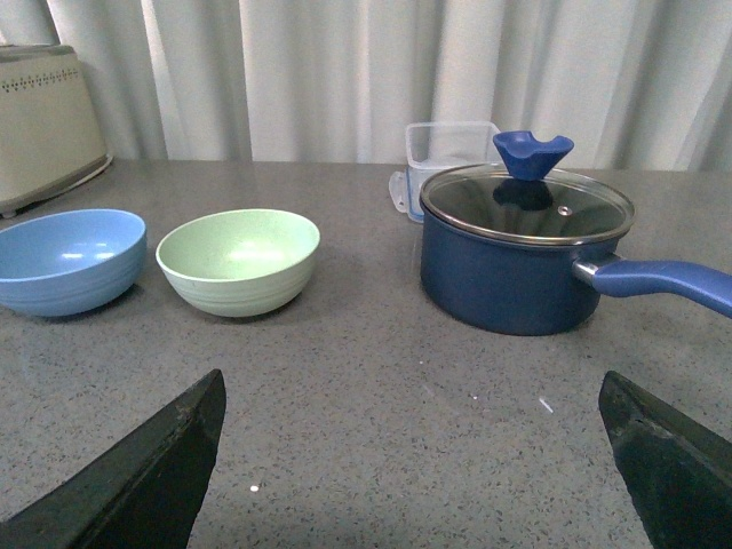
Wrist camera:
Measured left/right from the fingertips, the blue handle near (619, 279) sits six inches to the right.
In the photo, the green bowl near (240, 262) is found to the left of the gripper.
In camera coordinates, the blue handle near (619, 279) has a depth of twelve inches.
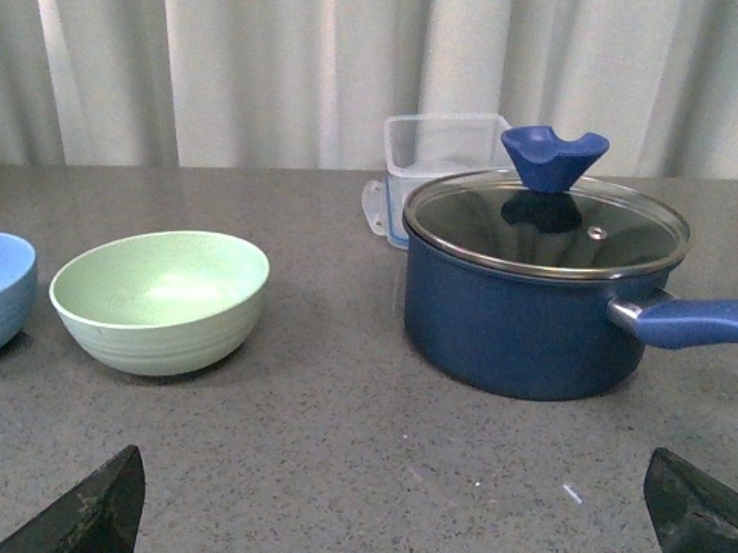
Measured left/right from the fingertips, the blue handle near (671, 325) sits six inches to the right.
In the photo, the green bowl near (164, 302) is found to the left of the gripper.
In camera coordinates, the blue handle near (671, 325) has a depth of twelve inches.
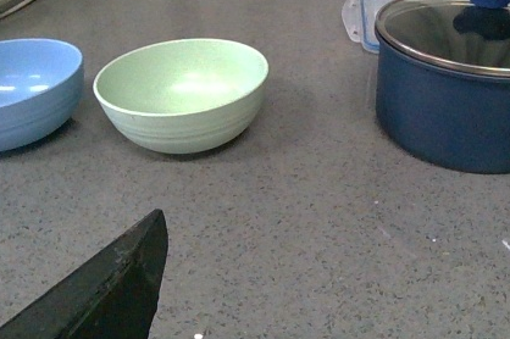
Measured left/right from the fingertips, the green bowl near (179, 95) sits five inches to the left.
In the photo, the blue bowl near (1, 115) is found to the left of the gripper.
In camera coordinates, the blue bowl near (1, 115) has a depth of fourteen inches.
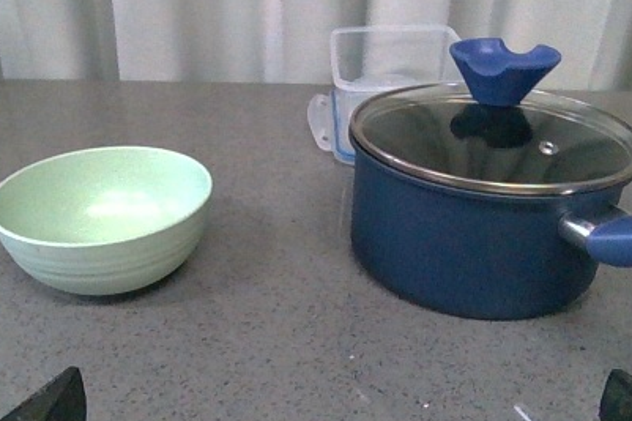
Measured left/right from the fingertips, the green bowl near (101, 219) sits five inches to the left.
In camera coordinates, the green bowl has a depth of seventeen inches.
